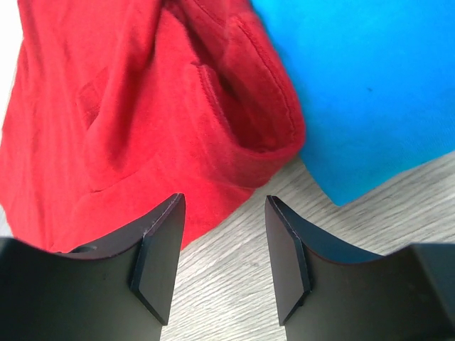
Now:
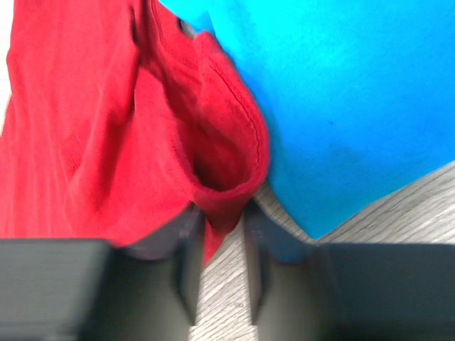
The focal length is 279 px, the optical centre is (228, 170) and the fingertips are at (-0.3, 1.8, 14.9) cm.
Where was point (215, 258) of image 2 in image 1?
[232, 220]
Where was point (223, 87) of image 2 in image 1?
[251, 49]
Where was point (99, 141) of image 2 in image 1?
[118, 88]
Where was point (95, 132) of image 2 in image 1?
[114, 79]
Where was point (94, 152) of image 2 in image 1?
[113, 100]
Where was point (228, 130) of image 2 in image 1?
[256, 93]
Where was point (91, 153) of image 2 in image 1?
[109, 101]
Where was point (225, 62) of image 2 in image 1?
[254, 22]
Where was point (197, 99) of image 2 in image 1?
[222, 55]
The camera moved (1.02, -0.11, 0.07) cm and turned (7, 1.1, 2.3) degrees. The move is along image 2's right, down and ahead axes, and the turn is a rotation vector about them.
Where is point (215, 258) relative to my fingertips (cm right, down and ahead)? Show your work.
Match in image 1: (232, 220)
Lens distortion: small, but the parallax is too slight for a reliable depth
Depth by eye ≈ 18.6 cm
Right of the camera = (x - centre x) · depth / focal length = (215 - 228) · 18.6 / 279 = -0.9 cm
Down from the camera = (y - centre y) · depth / focal length = (258 - 170) · 18.6 / 279 = 5.9 cm
Offset = (right, down, depth) - fingertips = (-0.9, 5.9, 18.6) - (-0.3, 1.8, 14.9) = (-0.6, 4.1, 3.7) cm
If I closed now, would that point be between the fingertips? no
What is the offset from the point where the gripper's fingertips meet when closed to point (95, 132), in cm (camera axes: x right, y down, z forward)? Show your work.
Match in image 1: (114, 79)
Lens distortion: small
Without the rotation = (114, 79) rotated by (-7, -1.1, -2.3) degrees = (108, 119)
Shift in x = 108 - 95 = 13 px
Pixels from centre = 108 - 228 = -120 px
Depth = (focal length · move right - pixels from centre · move ahead) / shift = (279 · 1.02 - (-120) · 0.07) / 13 = (284.58 - (-8.4)) / 13 = 292.98 / 13 = 22.5 cm
Right of the camera = (x - centre x) · depth / focal length = (95 - 228) · 22.5 / 279 = -10.7 cm
Down from the camera = (y - centre y) · depth / focal length = (132 - 170) · 22.5 / 279 = -3.1 cm
Offset = (right, down, depth) - fingertips = (-10.7, -3.1, 22.5) - (-0.3, 1.8, 14.9) = (-10.4, -4.9, 7.6) cm
If I closed now, would that point be between the fingertips? no
